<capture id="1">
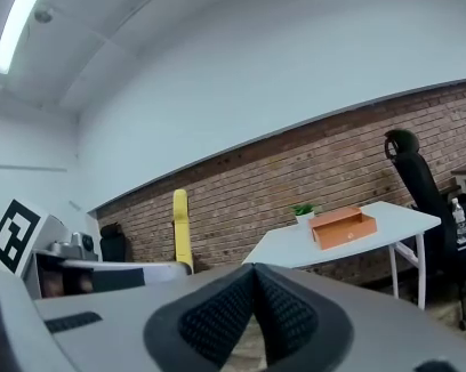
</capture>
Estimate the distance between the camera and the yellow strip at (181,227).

0.16 meters.

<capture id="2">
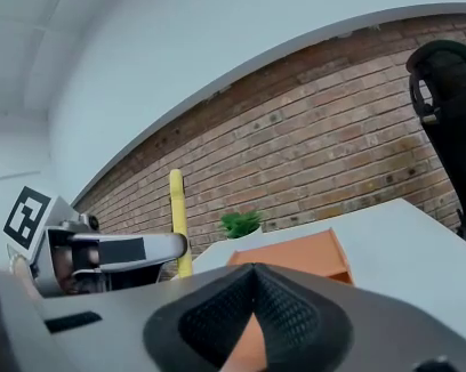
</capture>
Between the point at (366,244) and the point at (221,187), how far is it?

0.72 meters.

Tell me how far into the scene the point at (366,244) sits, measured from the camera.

0.34 meters.

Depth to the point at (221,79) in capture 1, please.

1.38 meters.

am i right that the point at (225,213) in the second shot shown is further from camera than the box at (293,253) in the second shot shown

Yep.

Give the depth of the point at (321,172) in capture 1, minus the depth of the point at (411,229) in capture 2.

0.91 meters.

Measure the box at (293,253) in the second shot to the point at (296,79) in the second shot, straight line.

0.71 meters.

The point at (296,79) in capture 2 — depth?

0.65 meters.

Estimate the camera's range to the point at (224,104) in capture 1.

1.37 meters.

